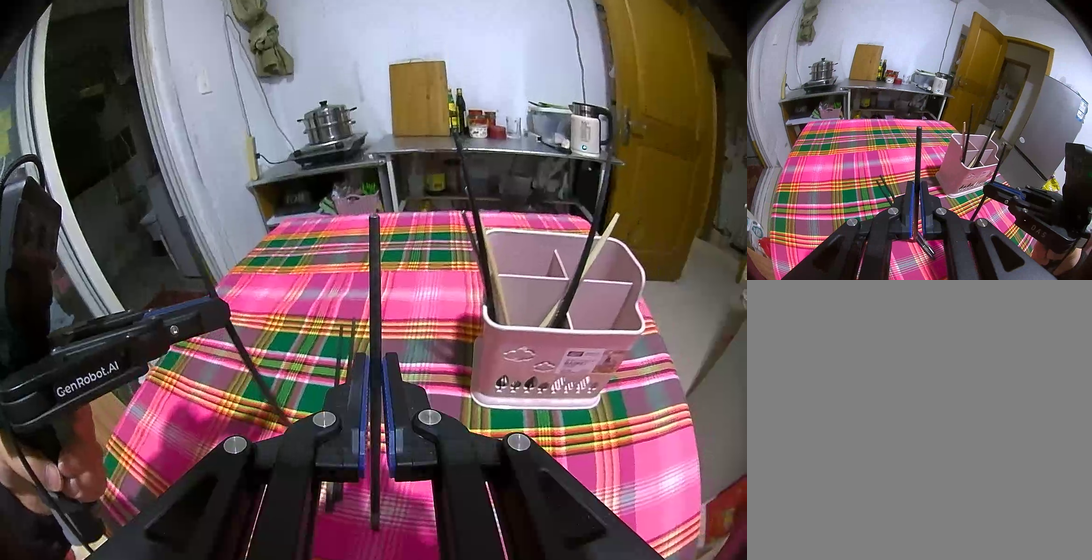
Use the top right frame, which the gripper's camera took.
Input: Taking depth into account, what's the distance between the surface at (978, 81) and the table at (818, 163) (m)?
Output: 1.905 m
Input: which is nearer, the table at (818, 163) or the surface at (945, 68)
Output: The table at (818, 163)
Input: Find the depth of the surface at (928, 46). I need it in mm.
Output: 1317 mm
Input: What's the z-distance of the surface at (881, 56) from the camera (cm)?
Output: 122.1 cm
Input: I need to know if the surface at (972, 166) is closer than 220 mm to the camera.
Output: No
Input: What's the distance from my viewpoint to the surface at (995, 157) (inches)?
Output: 13.7 in
